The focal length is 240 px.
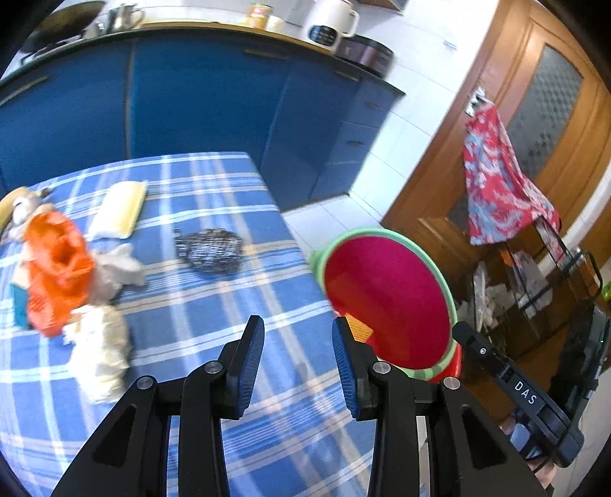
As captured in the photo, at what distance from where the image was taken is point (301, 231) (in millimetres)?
1140

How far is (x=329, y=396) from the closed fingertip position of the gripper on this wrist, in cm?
9.4

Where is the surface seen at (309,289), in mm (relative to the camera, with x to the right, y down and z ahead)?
(10, 29, 243)

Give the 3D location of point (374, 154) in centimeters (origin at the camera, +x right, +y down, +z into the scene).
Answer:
(44.3, -63.5, 124.8)

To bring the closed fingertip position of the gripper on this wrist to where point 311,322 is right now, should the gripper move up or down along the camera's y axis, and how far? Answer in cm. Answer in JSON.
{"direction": "down", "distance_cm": 2.3}

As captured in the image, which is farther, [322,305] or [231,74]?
[231,74]

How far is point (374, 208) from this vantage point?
4.624ft

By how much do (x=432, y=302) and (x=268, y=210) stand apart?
0.312m

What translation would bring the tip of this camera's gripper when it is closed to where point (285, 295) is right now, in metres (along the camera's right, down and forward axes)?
(-0.015, -0.001, 0.098)

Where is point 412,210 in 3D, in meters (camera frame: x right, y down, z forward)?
(0.633, -0.287, 1.201)

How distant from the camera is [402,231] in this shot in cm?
130.0

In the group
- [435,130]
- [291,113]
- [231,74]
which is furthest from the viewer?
[435,130]

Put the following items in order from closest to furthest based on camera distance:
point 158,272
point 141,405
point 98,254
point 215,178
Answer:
point 141,405 → point 98,254 → point 158,272 → point 215,178

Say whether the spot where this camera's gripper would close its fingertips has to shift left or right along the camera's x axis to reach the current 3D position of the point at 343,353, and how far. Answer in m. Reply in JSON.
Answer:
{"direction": "right", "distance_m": 0.018}

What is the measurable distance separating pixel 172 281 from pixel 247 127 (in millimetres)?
627

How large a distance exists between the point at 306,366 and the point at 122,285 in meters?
0.185

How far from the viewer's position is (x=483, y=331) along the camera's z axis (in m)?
0.661

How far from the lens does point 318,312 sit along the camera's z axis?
227 mm

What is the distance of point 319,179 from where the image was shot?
1.158 meters

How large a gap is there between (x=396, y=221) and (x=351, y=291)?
3.246ft

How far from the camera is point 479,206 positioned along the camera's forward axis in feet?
2.404

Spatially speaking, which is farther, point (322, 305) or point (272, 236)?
point (272, 236)

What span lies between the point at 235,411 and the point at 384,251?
1.233 feet

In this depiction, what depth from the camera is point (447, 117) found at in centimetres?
83.4

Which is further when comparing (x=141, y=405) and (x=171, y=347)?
(x=171, y=347)

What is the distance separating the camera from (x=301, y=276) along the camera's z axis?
24.9 cm

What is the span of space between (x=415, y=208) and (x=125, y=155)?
4.333 feet
